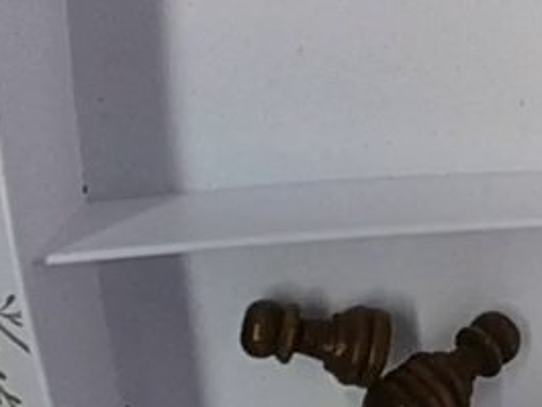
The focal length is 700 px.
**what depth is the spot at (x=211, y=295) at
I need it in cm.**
Roughly 14 centimetres from the viewpoint.

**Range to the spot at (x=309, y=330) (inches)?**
About 5 inches.

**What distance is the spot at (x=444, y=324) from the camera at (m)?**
Its depth is about 0.14 metres.

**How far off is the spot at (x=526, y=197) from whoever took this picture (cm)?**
12 centimetres from the camera.

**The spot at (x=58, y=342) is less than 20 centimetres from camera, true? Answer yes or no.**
yes

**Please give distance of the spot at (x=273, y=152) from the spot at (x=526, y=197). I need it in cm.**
About 5 centimetres, straight-line.

